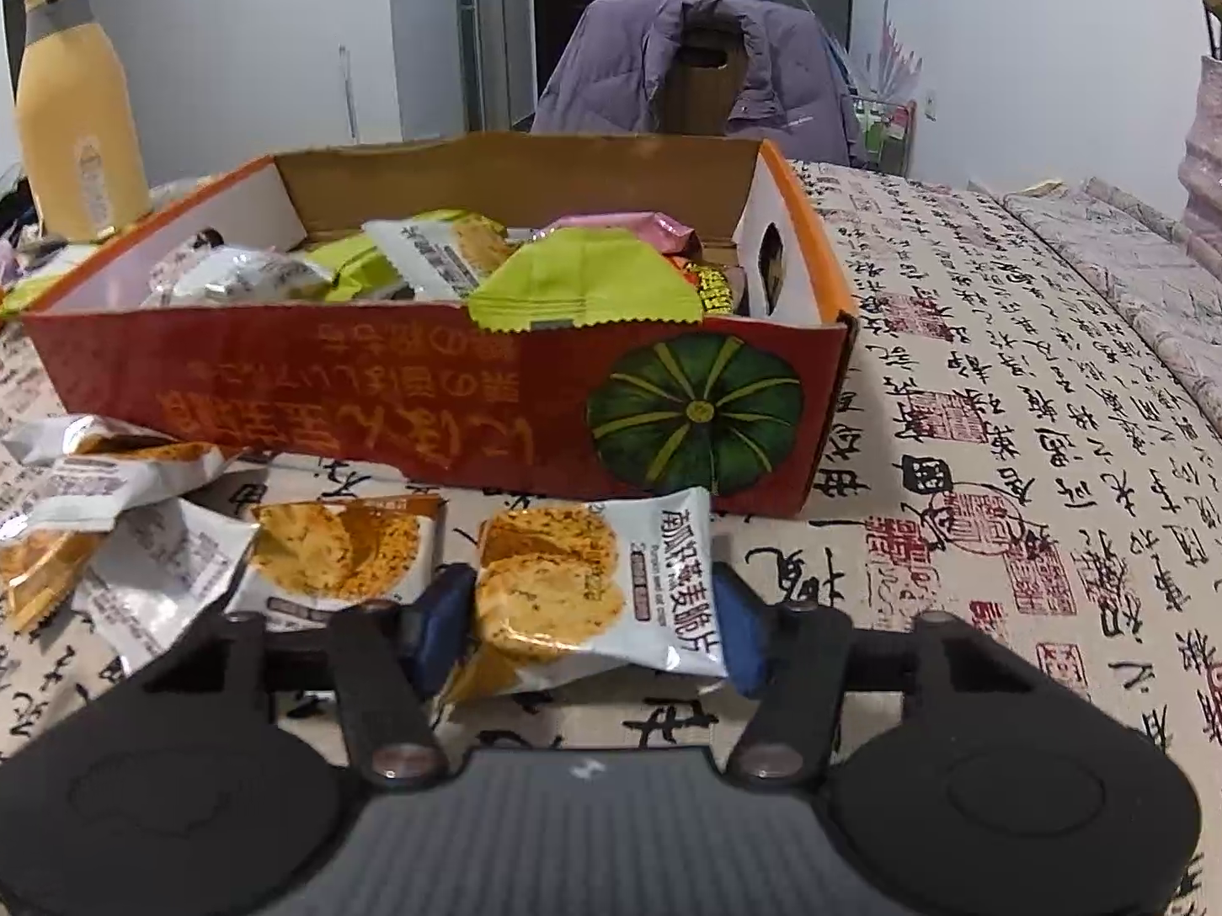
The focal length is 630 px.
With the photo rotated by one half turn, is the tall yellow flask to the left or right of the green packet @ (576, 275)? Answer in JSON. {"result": "right"}
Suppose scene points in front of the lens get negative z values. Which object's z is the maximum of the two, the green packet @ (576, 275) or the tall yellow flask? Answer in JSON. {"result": "the green packet"}
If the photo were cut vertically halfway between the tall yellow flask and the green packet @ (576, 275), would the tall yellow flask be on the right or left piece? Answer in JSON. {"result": "left"}
